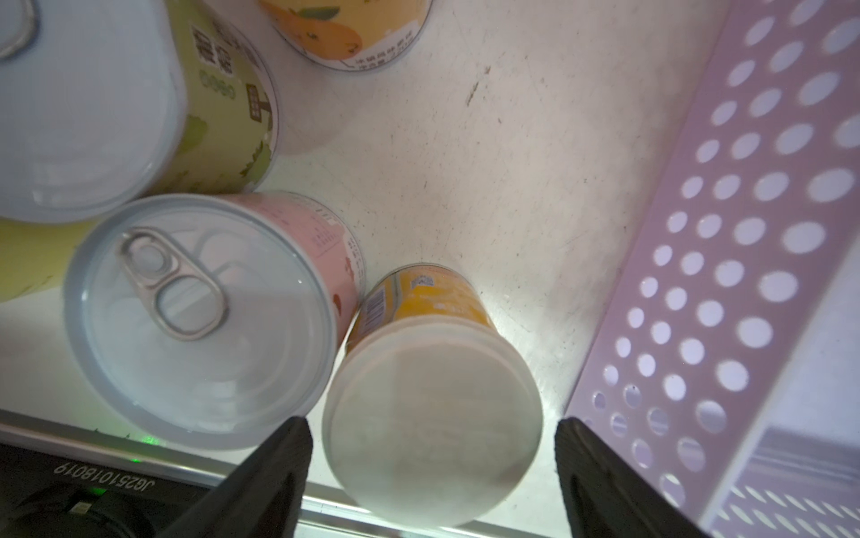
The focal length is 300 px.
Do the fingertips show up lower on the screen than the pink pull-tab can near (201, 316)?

Yes.

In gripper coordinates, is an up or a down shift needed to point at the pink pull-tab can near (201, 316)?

Up.

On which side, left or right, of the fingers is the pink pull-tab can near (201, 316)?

Left.

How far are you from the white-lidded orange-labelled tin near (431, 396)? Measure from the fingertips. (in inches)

0.7 in.

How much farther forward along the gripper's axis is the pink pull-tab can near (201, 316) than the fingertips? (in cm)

0.9 cm.

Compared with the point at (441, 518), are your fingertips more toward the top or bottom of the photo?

Top.

